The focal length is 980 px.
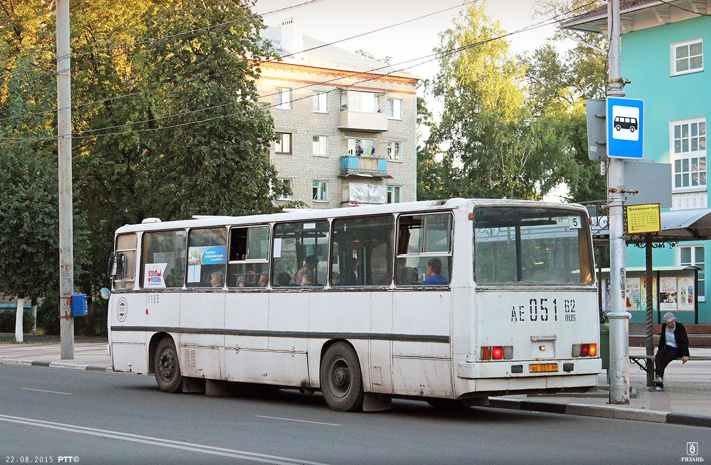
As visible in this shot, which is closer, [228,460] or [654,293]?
[228,460]

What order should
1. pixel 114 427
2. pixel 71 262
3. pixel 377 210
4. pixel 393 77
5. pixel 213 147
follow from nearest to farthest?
pixel 114 427 < pixel 377 210 < pixel 71 262 < pixel 213 147 < pixel 393 77

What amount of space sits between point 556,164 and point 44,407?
4736 centimetres

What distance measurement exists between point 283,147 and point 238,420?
47.4m

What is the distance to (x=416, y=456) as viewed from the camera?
386 inches

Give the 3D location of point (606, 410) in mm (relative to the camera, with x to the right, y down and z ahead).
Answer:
(3581, 2544, 13953)

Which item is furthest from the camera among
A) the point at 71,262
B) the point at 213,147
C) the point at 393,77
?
the point at 393,77

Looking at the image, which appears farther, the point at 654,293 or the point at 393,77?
the point at 393,77

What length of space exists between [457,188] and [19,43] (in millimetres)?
28637

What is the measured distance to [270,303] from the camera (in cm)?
1603

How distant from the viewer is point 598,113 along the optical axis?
14938 mm

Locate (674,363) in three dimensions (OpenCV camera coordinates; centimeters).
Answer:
(795, 326, 2430)

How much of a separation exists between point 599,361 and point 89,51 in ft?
108

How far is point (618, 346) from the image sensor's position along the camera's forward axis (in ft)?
47.5

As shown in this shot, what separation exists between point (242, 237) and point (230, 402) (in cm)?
279

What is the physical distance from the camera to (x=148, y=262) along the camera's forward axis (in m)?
18.9

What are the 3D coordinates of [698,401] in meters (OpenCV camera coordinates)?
(5.27, 2.59, 14.98)

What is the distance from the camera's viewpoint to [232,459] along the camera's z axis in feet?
31.1

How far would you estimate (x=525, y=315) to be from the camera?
13180 mm

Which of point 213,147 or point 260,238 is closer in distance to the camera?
point 260,238

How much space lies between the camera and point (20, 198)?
37.2m

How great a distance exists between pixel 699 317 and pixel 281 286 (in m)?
22.6

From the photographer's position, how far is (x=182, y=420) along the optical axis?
13.1 m
